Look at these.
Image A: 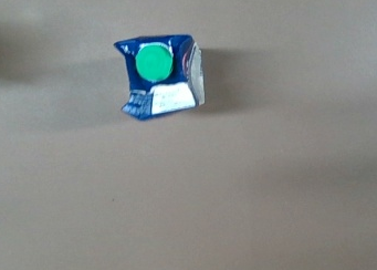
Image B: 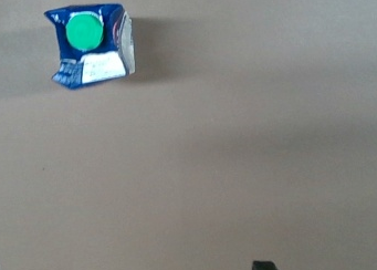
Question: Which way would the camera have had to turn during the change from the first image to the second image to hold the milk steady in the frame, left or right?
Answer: left

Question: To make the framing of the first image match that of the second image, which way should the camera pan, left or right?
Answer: right

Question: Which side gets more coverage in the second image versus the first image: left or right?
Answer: right

